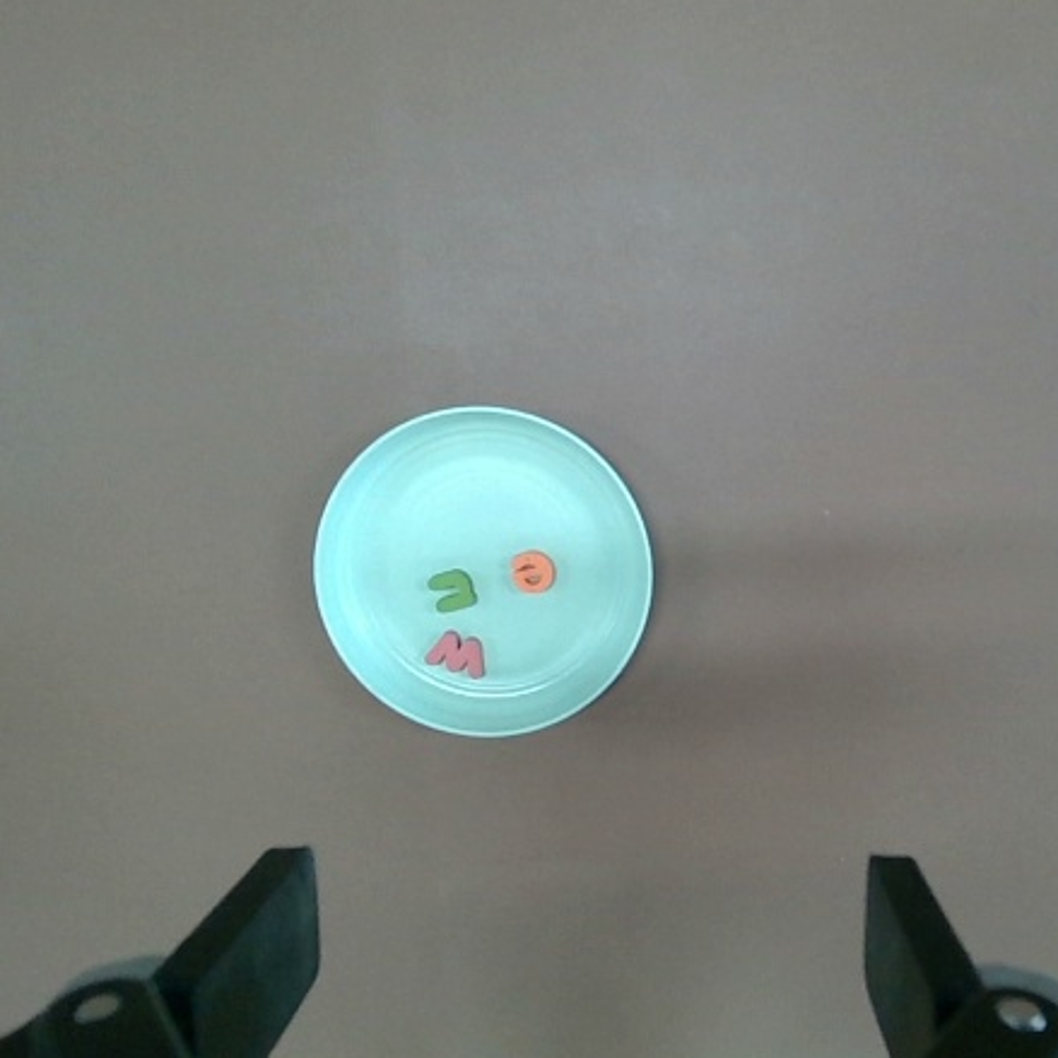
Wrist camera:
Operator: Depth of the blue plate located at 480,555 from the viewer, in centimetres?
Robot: 56.6 cm
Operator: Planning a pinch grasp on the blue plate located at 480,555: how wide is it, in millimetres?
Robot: 199 mm
